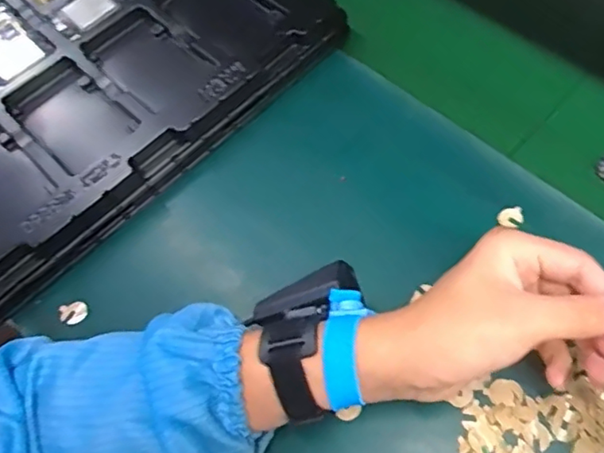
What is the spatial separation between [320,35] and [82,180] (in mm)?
238

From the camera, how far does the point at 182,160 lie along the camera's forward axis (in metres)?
0.498

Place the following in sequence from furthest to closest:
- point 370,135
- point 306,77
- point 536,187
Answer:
point 306,77, point 370,135, point 536,187

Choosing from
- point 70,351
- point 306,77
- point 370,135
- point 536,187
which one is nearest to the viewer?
point 70,351

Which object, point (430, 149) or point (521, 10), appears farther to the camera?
point (521, 10)

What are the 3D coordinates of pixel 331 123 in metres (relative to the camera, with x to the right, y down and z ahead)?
(0.028, -0.088, 0.480)

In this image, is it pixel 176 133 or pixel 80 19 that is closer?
pixel 176 133

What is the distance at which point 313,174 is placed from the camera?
1.557 ft

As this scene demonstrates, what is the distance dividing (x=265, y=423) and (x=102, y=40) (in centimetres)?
40.7

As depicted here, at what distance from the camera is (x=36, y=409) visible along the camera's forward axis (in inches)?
13.83

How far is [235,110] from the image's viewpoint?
0.505 meters

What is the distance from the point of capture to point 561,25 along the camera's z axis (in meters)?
0.617

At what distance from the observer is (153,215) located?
500 mm

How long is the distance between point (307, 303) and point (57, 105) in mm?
329

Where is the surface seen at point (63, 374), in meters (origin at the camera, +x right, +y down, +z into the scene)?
(-0.135, 0.086, 0.357)

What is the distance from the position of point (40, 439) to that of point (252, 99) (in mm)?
301

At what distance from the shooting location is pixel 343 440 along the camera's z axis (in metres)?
0.379

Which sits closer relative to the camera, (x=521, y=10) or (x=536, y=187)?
(x=536, y=187)

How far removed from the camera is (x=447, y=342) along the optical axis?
0.959 ft

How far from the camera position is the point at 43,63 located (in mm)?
563

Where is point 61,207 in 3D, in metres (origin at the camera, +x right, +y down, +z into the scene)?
(-0.181, -0.016, 0.473)

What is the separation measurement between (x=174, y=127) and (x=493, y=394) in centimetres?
32.5

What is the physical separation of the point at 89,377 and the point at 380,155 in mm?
261
